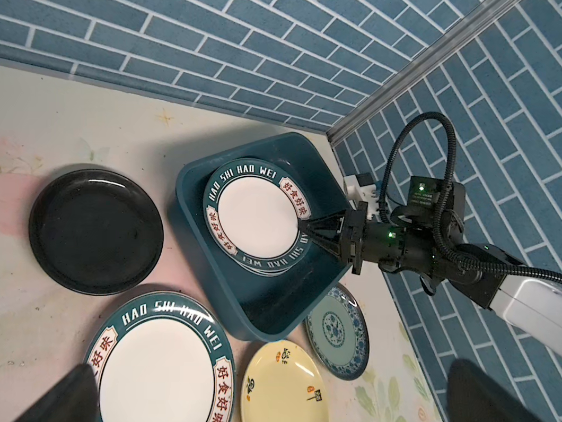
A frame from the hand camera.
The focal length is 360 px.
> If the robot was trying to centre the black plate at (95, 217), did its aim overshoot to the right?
yes
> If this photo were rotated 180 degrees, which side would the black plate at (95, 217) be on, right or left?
right
